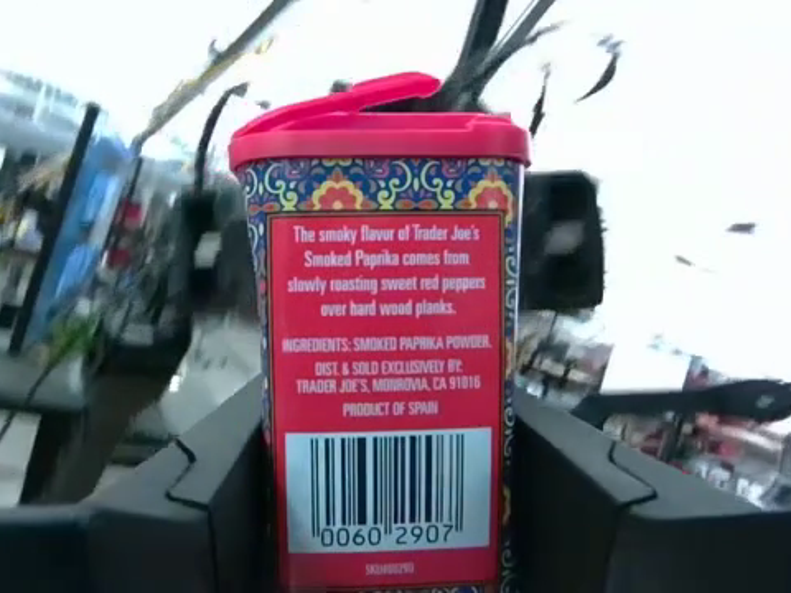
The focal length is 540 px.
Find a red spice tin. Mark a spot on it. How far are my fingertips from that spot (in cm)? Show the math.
Where the fingertips would meet: pixel (380, 394), depth: about 11.0 cm
Red spice tin: pixel (388, 330), depth: about 7.4 cm
Forward = object depth - fingertip depth = 7.4 - 11.0 = -3.6 cm
Right of the fingertips: about -0.2 cm
Down from the fingertips: about -1.5 cm
Total distance = sqrt(forward^2 + right^2 + down^2) = sqrt((-3.6)^2 + (-0.2)^2 + (-1.5)^2) = 3.9 cm
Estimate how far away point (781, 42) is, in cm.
290.1
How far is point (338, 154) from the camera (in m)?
0.073
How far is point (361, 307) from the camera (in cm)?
7.4
